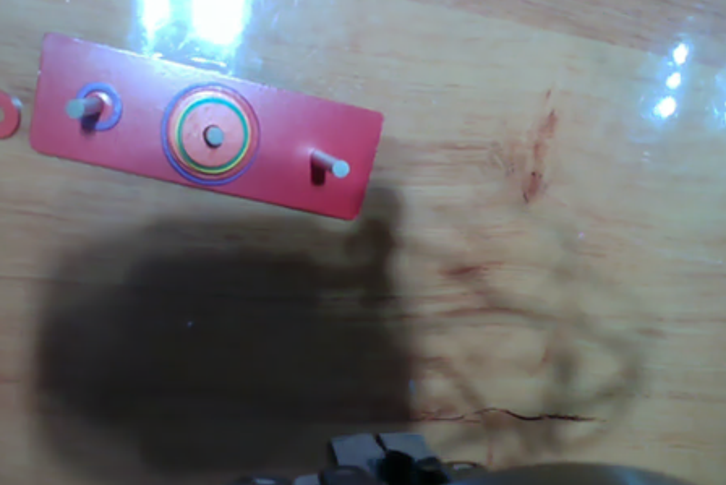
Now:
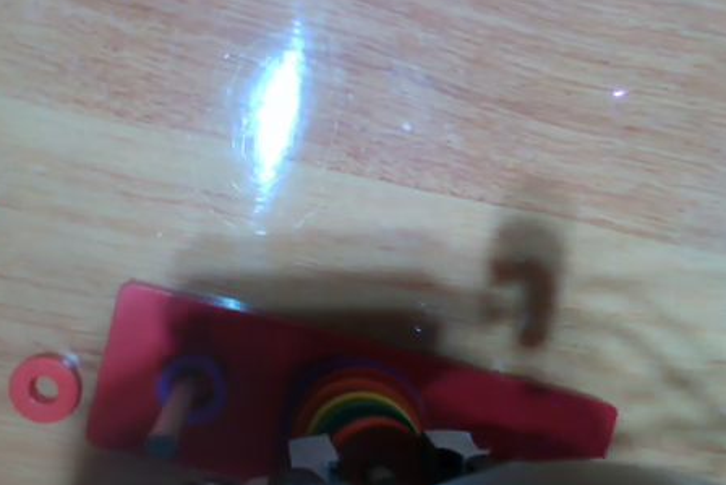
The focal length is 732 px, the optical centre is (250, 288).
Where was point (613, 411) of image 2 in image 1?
[380, 117]
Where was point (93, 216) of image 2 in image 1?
out of view
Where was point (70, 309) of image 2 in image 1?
[8, 57]
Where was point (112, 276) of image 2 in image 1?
[36, 32]
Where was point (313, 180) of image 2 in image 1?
out of view
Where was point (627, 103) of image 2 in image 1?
out of view
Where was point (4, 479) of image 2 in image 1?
out of view
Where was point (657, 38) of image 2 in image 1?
out of view
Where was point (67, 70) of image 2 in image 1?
out of view
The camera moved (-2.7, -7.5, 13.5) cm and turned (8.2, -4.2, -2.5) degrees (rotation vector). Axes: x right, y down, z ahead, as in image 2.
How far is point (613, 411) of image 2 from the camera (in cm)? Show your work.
Match in image 1: (380, 117)
Lens distortion: small
Without the rotation = (380, 117) rotated by (-8.2, 4.2, 2.5) degrees = (438, 230)
Disparity in y = 230 - 411 = -181 px
Pixels from centre = 230 - 288 = -58 px
Depth = (focal length × move down - pixels from centre × move ahead) / disparity = (732 × (-7.5) - (-58) × 13.5) / (-181) = (-5490 - (-783)) / (-181) = -4707 / (-181) = 26.0 cm
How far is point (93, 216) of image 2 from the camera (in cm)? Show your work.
Match in image 1: out of view, so can't triangulate
Depth ≈ 25.9 cm
